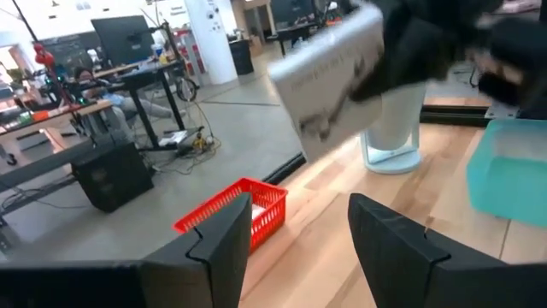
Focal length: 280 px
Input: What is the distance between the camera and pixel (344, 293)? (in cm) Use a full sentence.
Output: Pixel (344, 293) lies at roughly 37.9 cm from the camera.
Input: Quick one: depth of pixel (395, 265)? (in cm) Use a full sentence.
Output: From where the picture was taken, pixel (395, 265) is about 7.2 cm away.
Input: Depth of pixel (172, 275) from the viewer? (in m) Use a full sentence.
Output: Seen from the camera, pixel (172, 275) lies at a depth of 0.041 m.
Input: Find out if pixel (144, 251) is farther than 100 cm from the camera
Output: yes
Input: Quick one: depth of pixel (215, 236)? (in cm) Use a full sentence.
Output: Measured from the camera, pixel (215, 236) is 6.9 cm away.
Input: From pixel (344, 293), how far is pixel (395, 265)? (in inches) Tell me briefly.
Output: Straight-line distance, pixel (344, 293) to pixel (395, 265): 13.8 in.
